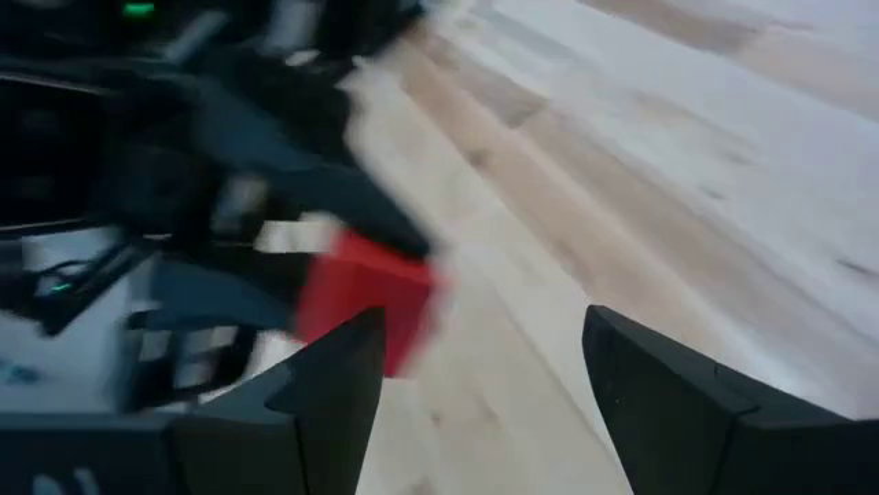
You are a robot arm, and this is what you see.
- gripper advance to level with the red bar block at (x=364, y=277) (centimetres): 0.5
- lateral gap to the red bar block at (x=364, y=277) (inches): left 1.2
